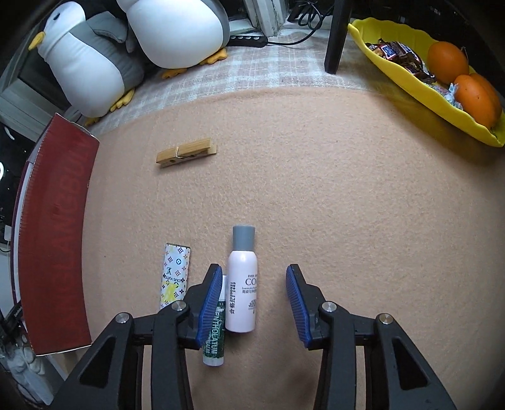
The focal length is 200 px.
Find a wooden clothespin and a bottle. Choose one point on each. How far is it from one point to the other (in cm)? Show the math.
Wooden clothespin: pixel (204, 147), depth ≈ 15.1 cm
Bottle: pixel (242, 262), depth ≈ 12.1 cm
Gap in the image plane ≈ 9.3 cm
Depth gap = 15.1 − 12.1 = 3.0 cm
Straight-line distance = √(gap in the image plane² + depth gap²) = √(9.3² + 3.0²) = 9.8 cm
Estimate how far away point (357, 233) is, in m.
0.124
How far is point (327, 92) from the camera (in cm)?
15.2
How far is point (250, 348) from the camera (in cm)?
12.3
